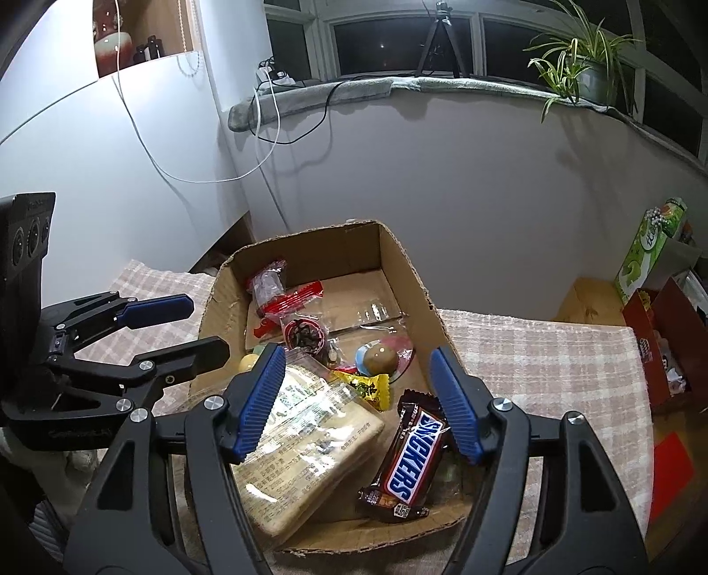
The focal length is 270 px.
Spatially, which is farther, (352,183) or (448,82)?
(352,183)

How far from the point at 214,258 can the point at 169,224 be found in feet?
0.906

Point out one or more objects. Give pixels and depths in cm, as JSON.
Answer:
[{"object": "brown ball sweet", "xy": [381, 358], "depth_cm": 20.0}, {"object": "yellow sachet", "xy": [370, 389], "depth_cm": 18.4}]

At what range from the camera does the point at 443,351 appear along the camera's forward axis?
0.350ft

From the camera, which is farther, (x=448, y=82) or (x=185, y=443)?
(x=448, y=82)

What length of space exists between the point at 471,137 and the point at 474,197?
0.130 meters

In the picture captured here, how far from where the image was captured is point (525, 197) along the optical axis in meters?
0.474

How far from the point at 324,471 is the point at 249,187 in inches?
28.97

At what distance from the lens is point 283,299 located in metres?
0.224

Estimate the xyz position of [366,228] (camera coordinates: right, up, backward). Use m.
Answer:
(0.011, 0.050, -0.264)

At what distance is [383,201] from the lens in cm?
60.1

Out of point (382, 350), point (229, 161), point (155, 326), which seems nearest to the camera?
point (382, 350)

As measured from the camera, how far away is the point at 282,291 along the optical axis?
9.07 inches

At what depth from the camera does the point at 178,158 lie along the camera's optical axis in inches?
18.68

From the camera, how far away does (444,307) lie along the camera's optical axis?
75.1 cm

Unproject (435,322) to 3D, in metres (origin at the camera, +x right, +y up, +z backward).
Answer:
(0.052, -0.028, -0.172)

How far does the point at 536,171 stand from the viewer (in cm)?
43.0

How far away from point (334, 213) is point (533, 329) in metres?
0.546
